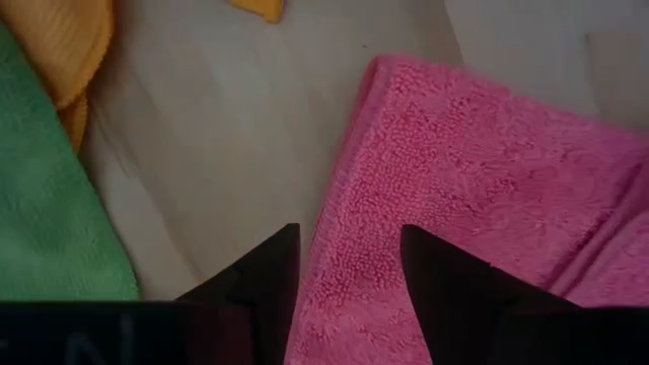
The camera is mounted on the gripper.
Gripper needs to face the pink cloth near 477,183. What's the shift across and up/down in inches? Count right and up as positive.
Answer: (1.9, 0.5)
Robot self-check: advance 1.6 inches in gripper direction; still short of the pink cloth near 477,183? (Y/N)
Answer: N
